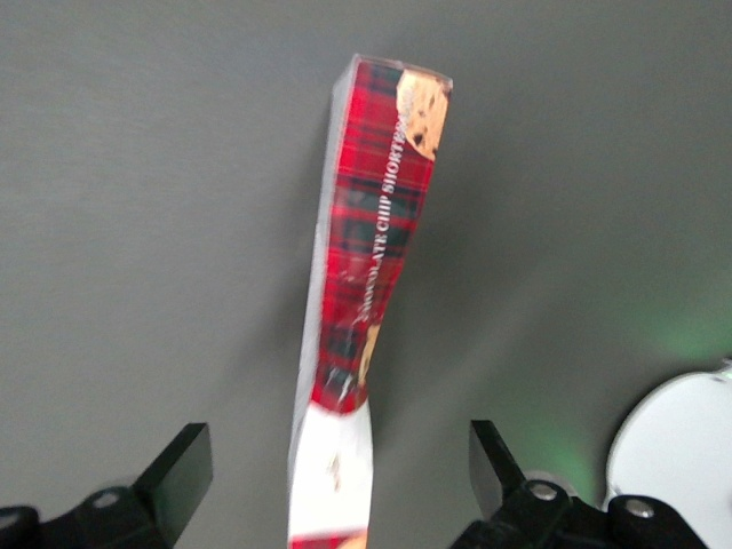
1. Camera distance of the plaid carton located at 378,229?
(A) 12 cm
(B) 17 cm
(B) 17 cm
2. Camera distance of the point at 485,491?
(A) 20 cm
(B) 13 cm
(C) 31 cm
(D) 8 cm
(B) 13 cm
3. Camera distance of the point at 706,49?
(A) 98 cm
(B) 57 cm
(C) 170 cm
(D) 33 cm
(D) 33 cm
